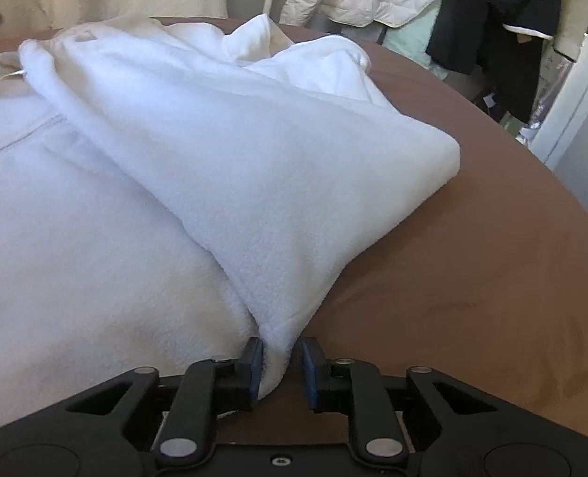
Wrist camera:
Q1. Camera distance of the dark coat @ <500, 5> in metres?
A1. 0.959 m or so.

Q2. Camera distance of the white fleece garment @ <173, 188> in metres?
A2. 0.167 m or so.

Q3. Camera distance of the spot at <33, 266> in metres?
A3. 0.136 m or so.

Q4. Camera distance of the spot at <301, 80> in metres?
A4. 0.321 m or so.

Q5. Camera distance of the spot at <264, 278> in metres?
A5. 0.151 m or so.

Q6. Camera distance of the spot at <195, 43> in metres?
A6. 0.368 m or so.

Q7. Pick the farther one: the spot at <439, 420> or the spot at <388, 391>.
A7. It's the spot at <388, 391>.

